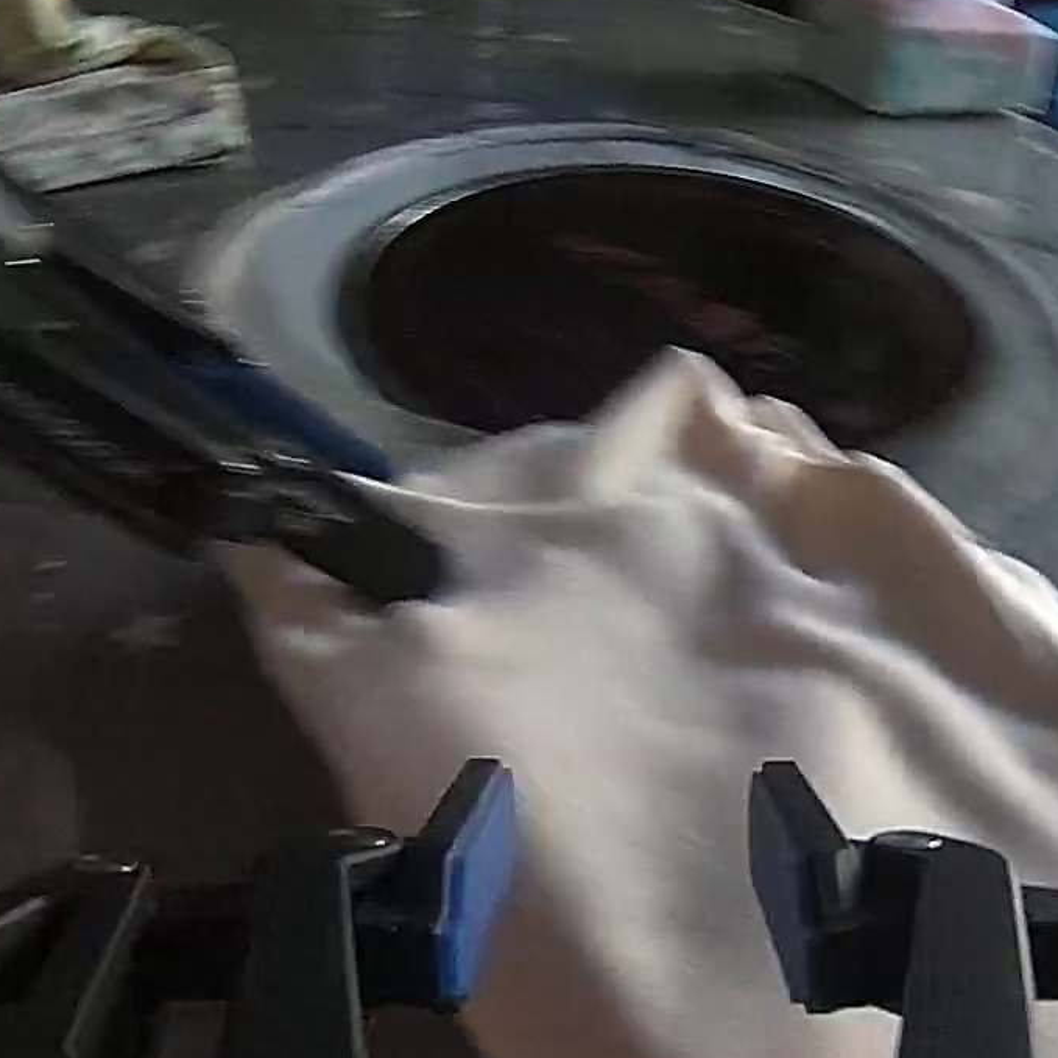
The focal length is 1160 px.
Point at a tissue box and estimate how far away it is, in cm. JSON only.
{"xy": [901, 50], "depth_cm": 56.5}
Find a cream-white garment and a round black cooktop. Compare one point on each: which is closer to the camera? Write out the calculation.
Cream-white garment: at (692, 592), depth ≈ 22.0 cm
Round black cooktop: at (529, 296), depth ≈ 40.2 cm
Comparison: 22.0 < 40.2
Closer to the camera: cream-white garment
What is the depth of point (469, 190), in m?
0.47
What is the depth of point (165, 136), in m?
0.47
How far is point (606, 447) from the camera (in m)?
0.27
